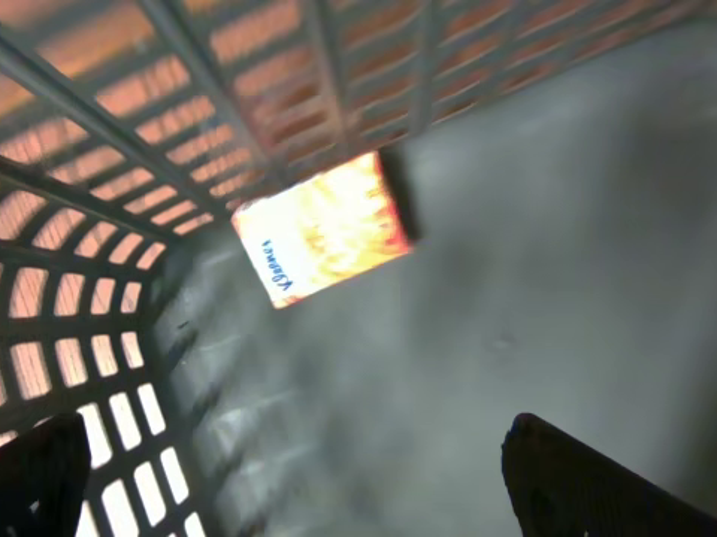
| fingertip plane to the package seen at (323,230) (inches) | 5.6 |
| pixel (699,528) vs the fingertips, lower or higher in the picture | lower |
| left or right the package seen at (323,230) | right |
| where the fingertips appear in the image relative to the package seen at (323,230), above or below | below |
